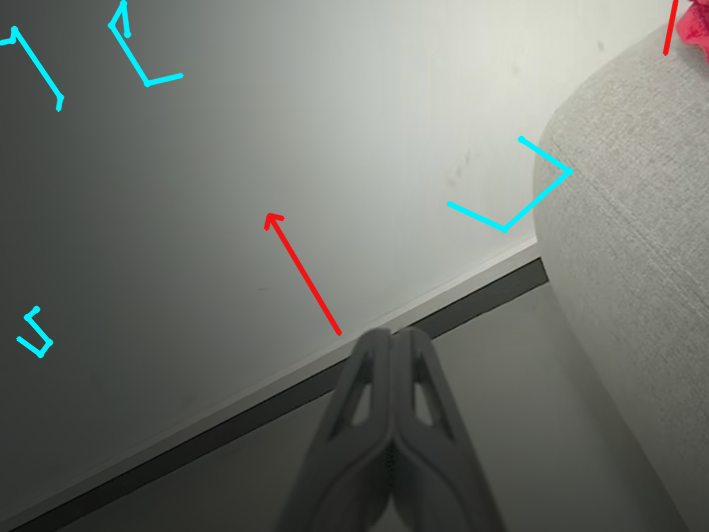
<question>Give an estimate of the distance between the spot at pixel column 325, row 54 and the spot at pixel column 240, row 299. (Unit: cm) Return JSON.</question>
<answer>{"result_cm": 32.6}</answer>
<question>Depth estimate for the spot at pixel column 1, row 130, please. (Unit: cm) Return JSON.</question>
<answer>{"result_cm": 66.1}</answer>
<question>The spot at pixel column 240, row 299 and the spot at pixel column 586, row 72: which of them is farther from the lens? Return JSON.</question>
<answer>{"result": "spot at pixel column 240, row 299"}</answer>
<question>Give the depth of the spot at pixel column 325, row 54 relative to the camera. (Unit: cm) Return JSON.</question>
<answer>{"result_cm": 63.9}</answer>
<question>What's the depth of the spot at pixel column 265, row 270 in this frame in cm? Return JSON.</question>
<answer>{"result_cm": 77.1}</answer>
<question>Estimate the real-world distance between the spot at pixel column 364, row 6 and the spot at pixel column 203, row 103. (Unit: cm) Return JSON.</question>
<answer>{"result_cm": 19.7}</answer>
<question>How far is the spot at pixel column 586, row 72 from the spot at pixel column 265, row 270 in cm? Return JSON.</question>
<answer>{"result_cm": 44.7}</answer>
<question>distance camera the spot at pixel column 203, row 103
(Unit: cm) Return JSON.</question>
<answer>{"result_cm": 65.9}</answer>
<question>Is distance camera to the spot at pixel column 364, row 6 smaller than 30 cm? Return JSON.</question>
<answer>{"result": false}</answer>
